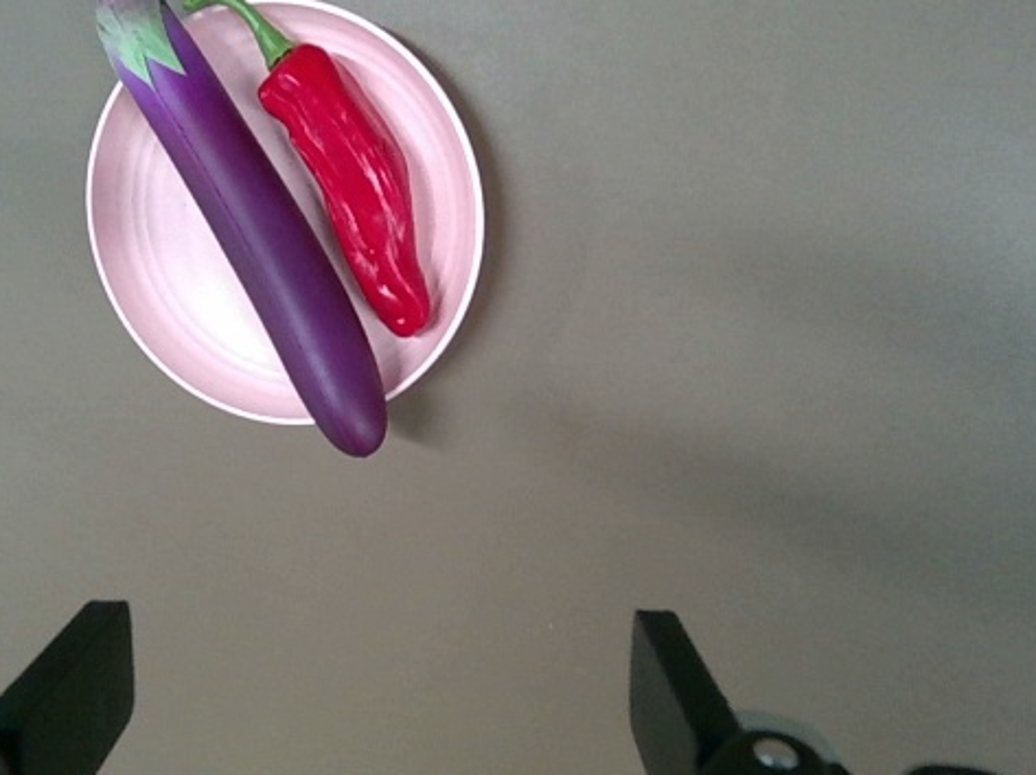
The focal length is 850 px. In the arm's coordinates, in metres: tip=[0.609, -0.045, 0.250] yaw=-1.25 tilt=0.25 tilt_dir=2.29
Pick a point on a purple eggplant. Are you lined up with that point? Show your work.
Purple eggplant: at (257, 220)
Where the gripper would land: (538, 369)
Offset right in the image ~ -0.114 m
Offset up in the image ~ 0.075 m
Image right, in the arm's axes = (cos(yaw), sin(yaw)) = (cos(-1.25), sin(-1.25)) = (0.315, -0.949)
Image up, in the arm's axes = (-sin(yaw), cos(yaw)) = (0.949, 0.315)
Move = offset right * image right + offset up * image up = -0.114 * (0.315, -0.949) + 0.075 * (0.949, 0.315) = (0.035, 0.132) m
Target = tip + move = (0.609, -0.045) + (0.035, 0.132) = (0.644, 0.087) m
Distance to move = sqrt(0.035**2 + 0.132**2) = 0.137 m
Lined up (within 0.02 m)? 0.137 >= 0.02, so no
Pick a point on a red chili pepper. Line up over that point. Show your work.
Red chili pepper: at (344, 141)
Where the gripper would land: (538, 369)
Offset right in the image ~ -0.078 m
Offset up in the image ~ 0.108 m
Image right, in the arm's axes = (cos(yaw), sin(yaw)) = (cos(-1.25), sin(-1.25)) = (0.315, -0.949)
Image up, in the arm's axes = (-sin(yaw), cos(yaw)) = (0.949, 0.315)
Move = offset right * image right + offset up * image up = -0.078 * (0.315, -0.949) + 0.108 * (0.949, 0.315) = (0.078, 0.108) m
Target = tip + move = (0.609, -0.045) + (0.078, 0.108) = (0.687, 0.063) m
Distance to move = sqrt(0.078**2 + 0.108**2) = 0.133 m
Lined up before the move (within 0.02 m)? 0.133 >= 0.02, so no
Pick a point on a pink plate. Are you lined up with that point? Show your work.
Pink plate: at (178, 296)
Where the gripper would land: (538, 369)
Offset right in the image ~ -0.183 m
Offset up in the image ~ 0.035 m
Image right, in the arm's axes = (cos(yaw), sin(yaw)) = (cos(-1.25), sin(-1.25)) = (0.315, -0.949)
Image up, in the arm's axes = (-sin(yaw), cos(yaw)) = (0.949, 0.315)
Move = offset right * image right + offset up * image up = -0.183 * (0.315, -0.949) + 0.035 * (0.949, 0.315) = (-0.024, 0.185) m
Target = tip + move = (0.609, -0.045) + (-0.024, 0.185) = (0.585, 0.140) m
Distance to move = sqrt((-0.024)**2 + 0.185**2) = 0.187 m
Lined up (within 0.02 m)? 0.187 >= 0.02, so no
